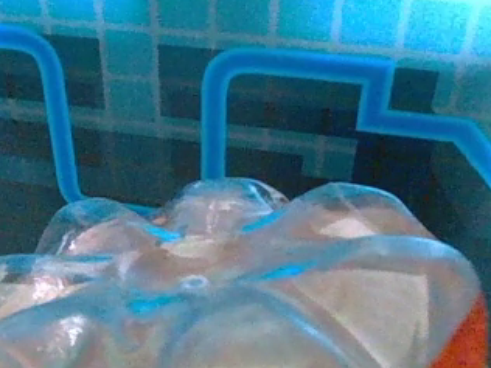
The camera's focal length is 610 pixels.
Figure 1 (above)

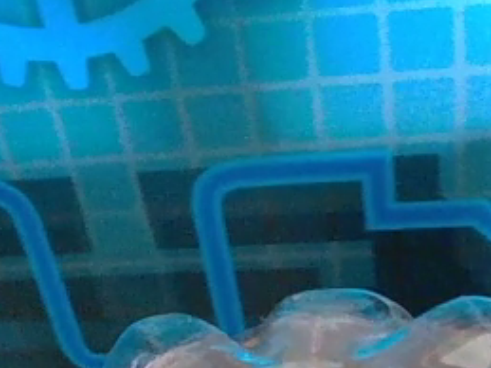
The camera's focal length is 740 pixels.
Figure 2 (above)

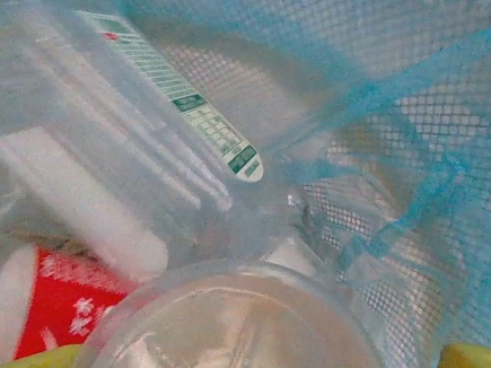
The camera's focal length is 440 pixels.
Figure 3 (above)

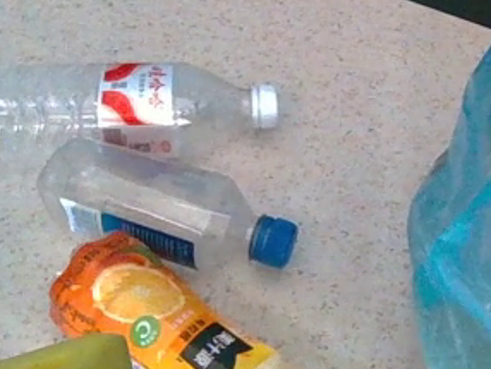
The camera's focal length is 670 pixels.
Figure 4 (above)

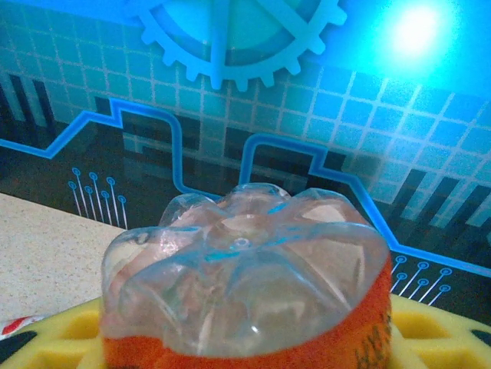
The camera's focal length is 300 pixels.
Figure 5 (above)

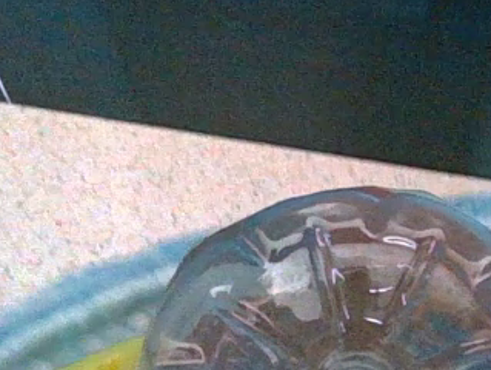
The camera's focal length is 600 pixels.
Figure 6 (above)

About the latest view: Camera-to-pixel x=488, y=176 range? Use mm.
453 mm.

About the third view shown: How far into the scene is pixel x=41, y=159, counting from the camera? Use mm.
About 144 mm from the camera.

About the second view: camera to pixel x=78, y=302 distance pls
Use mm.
495 mm, roughly.

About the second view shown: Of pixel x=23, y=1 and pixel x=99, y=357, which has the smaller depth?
Looks like pixel x=23, y=1.

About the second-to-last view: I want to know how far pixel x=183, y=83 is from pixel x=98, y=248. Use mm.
About 378 mm.

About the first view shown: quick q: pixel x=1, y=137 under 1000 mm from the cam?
Yes.

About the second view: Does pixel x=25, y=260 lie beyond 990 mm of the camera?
No.

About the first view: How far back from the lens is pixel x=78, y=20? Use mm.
I'd say 390 mm.

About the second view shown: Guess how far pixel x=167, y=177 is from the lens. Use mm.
Approximately 444 mm.

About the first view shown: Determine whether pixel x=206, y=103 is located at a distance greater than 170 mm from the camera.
Yes.

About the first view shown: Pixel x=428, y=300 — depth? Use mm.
Roughly 67 mm.

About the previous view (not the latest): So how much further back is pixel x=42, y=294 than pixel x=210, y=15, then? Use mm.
Estimated 152 mm.

